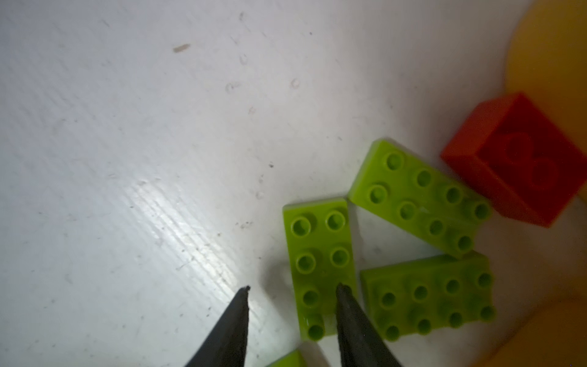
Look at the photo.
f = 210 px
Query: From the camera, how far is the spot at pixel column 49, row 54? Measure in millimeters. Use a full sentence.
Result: The spot at pixel column 49, row 54 has a depth from the camera of 97 millimeters.
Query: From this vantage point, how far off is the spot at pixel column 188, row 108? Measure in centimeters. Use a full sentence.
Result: The camera sees the spot at pixel column 188, row 108 at a depth of 10.1 centimeters.
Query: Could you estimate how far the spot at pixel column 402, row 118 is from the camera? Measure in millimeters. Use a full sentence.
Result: The camera is separated from the spot at pixel column 402, row 118 by 106 millimeters.
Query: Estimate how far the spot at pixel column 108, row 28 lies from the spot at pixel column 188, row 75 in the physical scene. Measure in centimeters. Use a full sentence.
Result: From the spot at pixel column 188, row 75 to the spot at pixel column 108, row 28 it is 4.1 centimeters.
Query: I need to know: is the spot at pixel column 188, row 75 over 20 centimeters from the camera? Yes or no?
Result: no
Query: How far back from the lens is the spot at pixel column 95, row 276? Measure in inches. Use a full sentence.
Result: The depth of the spot at pixel column 95, row 276 is 4.2 inches.
